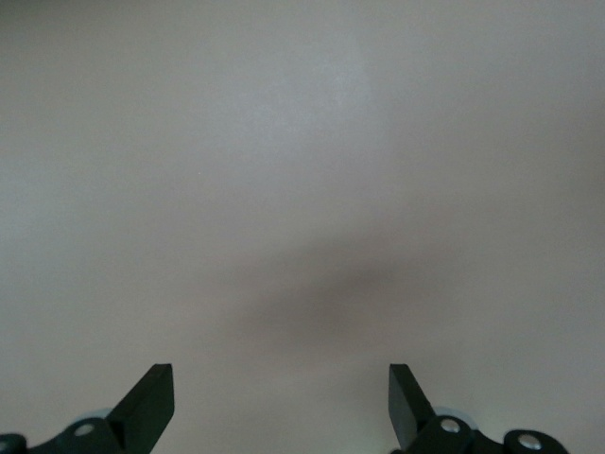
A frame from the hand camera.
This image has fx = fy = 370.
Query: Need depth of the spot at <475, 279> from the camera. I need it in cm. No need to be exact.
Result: 55
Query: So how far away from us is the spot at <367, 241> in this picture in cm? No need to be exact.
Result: 54
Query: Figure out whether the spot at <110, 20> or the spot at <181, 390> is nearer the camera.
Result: spot at <110, 20>
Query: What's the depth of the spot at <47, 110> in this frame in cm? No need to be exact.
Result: 51
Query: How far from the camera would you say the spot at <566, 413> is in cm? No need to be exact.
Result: 58
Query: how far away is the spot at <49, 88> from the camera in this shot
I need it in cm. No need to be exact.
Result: 51
